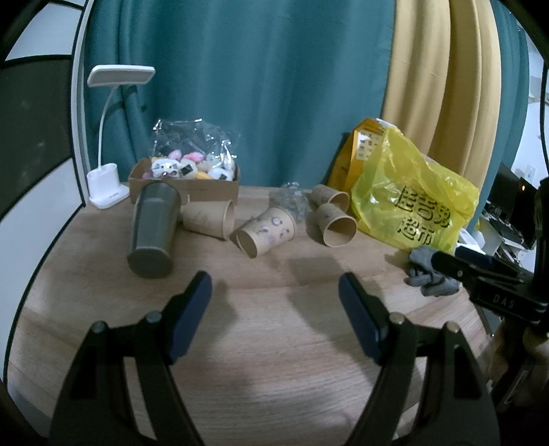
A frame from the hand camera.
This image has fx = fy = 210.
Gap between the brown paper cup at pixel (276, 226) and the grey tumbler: 3.9 inches
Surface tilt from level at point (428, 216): 63 deg
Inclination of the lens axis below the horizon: 33 deg
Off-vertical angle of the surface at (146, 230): 79 deg
